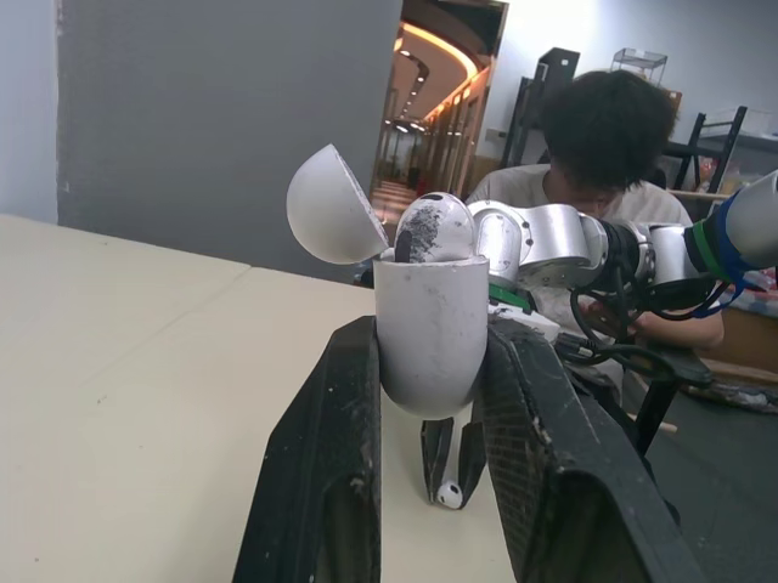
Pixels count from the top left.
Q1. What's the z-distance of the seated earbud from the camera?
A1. roughly 8.1 cm

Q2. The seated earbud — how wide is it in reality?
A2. roughly 1.4 cm

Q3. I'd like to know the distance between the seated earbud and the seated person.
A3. roughly 83.2 cm

